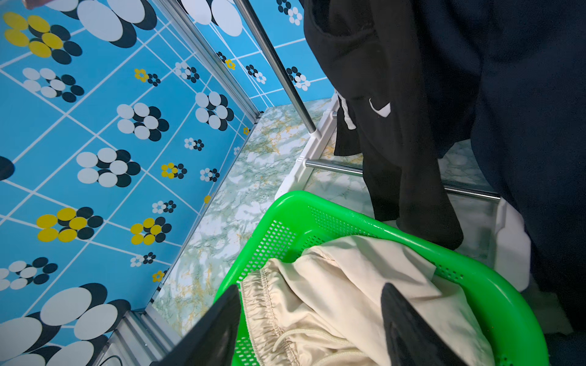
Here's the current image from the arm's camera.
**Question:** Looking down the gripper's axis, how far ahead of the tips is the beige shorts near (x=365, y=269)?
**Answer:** roughly 0.117 m

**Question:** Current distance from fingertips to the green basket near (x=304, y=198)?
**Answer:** roughly 0.281 m

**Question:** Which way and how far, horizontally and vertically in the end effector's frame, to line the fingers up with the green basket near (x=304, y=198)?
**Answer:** left 0.002 m, then down 0.109 m

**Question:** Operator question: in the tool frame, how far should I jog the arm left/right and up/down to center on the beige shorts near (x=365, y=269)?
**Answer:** right 0.073 m, then down 0.117 m

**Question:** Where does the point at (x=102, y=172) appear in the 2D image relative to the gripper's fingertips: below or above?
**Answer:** above

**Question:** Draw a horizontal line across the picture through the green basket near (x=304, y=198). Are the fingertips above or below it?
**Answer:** below

